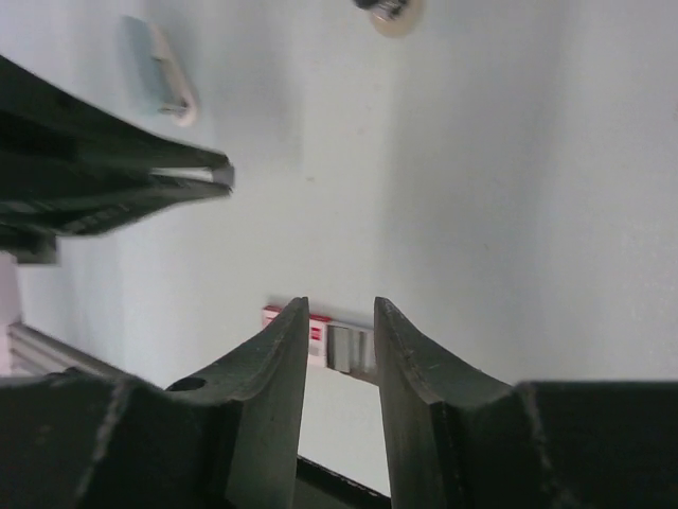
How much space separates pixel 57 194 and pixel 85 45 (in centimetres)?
43.1

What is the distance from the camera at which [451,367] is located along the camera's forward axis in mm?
83

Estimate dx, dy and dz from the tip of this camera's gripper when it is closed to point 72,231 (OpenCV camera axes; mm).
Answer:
(-127, -29, 45)

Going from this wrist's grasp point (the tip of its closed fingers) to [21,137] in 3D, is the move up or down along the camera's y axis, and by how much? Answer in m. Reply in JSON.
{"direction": "up", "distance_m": 0.059}

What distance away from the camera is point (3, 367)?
68.8 centimetres

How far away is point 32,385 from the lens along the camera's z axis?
34mm

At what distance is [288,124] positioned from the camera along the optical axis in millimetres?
331

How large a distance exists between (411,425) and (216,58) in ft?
1.257

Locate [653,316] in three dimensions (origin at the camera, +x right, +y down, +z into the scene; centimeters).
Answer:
(16.4, 3.1, 21.7)

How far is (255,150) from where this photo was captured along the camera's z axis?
354 mm

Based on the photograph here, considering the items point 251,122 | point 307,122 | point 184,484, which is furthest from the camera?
point 251,122

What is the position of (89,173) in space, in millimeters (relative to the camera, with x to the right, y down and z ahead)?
(-104, -34, 168)

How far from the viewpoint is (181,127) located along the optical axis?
1.319ft

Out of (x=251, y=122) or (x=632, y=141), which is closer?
(x=632, y=141)

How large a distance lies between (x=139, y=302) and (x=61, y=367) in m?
0.234

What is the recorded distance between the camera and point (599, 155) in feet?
0.725

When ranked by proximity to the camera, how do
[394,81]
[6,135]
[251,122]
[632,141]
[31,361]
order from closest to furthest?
1. [6,135]
2. [632,141]
3. [394,81]
4. [251,122]
5. [31,361]

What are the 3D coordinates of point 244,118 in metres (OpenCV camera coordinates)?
(-0.086, -0.120, 0.356)

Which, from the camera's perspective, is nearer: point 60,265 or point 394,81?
point 394,81

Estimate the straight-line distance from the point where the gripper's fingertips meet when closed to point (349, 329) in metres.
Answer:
0.171

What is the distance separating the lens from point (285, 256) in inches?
13.77

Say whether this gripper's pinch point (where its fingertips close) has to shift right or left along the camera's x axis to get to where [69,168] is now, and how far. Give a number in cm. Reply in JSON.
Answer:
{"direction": "left", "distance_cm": 10.7}

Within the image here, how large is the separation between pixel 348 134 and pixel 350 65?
48 millimetres

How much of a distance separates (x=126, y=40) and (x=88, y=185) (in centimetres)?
27.4

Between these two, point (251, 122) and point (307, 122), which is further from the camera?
point (251, 122)

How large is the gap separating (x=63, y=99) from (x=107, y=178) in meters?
0.033

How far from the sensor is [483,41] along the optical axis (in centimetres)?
24.5
